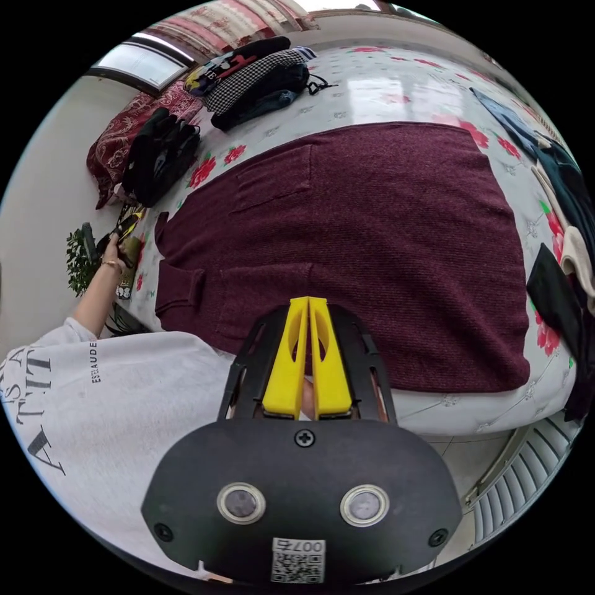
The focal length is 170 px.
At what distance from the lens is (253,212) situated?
393 millimetres

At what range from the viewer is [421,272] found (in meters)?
0.242

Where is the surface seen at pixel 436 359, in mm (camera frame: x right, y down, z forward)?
(230, 93, 223)

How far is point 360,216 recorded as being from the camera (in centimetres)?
29.1

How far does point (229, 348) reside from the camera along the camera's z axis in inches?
14.84

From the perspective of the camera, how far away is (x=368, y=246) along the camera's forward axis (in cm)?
28.5

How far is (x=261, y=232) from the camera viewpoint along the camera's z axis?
375 millimetres

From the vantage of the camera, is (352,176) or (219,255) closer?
(352,176)

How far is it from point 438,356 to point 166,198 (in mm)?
1308

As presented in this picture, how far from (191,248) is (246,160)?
343mm

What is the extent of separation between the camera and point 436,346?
0.745 ft

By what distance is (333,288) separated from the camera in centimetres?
30.4

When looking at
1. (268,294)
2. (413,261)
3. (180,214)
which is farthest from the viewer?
(180,214)

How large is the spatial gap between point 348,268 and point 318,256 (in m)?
0.063

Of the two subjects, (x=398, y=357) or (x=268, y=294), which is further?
(x=268, y=294)

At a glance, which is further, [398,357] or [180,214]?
[180,214]

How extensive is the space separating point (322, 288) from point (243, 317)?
18.6cm

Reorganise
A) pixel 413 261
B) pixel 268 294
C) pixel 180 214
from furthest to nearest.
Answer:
pixel 180 214, pixel 268 294, pixel 413 261

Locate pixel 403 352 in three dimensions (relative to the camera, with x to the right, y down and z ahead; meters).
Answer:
(0.175, 0.082, 0.249)

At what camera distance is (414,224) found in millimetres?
252

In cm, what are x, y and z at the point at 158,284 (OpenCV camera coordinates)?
(-55.1, -7.6, 55.6)

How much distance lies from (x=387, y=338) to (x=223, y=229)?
476 mm

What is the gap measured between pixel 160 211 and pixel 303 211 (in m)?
0.966
